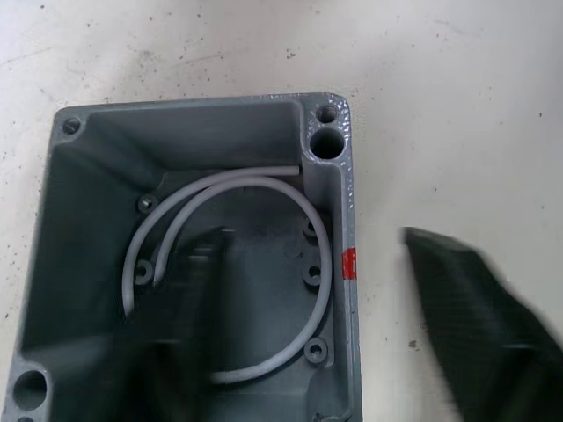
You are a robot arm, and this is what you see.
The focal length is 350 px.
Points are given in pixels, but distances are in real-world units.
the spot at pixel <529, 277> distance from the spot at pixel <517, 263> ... 0.5 cm
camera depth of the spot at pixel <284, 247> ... 10.1 cm
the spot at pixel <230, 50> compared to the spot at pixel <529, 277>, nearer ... the spot at pixel <529, 277>
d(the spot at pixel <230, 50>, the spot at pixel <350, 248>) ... 9.9 cm
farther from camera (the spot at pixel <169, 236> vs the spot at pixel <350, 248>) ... the spot at pixel <169, 236>
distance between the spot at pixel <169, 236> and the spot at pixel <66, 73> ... 8.8 cm
